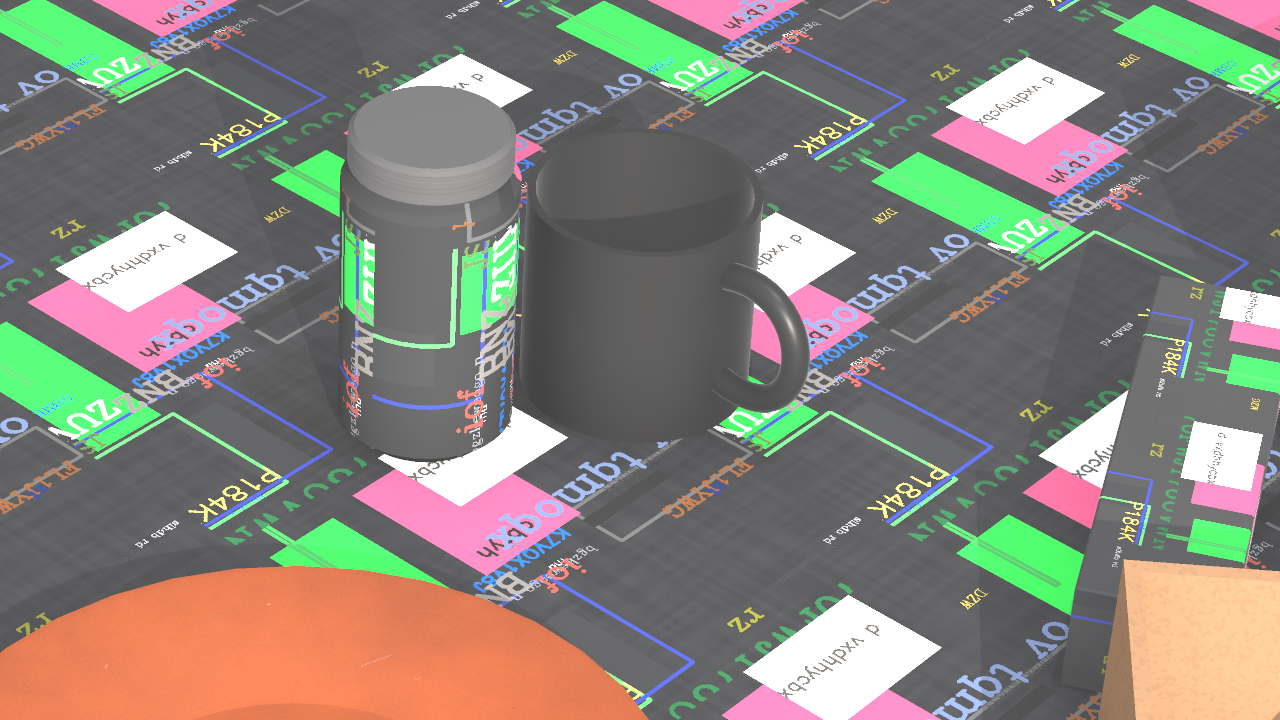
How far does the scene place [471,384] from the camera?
130.4 centimetres

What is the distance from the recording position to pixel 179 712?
1.204m

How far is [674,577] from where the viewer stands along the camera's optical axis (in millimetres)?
1281

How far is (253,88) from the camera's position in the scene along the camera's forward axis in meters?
1.518

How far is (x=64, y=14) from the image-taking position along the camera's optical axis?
1557mm

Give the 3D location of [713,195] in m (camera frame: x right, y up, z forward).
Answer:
(0.026, 0.058, 1.363)

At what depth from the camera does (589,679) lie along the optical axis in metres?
1.207

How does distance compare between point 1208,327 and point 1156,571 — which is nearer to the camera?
point 1156,571

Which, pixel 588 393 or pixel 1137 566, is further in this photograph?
pixel 588 393

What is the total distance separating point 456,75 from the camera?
5.034ft

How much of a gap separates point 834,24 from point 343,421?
0.351 metres

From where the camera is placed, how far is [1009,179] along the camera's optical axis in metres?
1.493

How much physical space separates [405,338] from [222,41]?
299 millimetres

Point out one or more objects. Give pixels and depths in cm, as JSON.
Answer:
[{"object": "jar", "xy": [428, 273], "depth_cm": 127.2}, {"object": "box", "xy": [1181, 453], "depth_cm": 128.3}]

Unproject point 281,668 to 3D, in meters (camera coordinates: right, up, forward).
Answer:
(-0.114, -0.098, 1.219)

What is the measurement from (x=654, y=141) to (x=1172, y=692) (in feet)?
0.953

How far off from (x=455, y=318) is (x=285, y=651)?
13.3cm
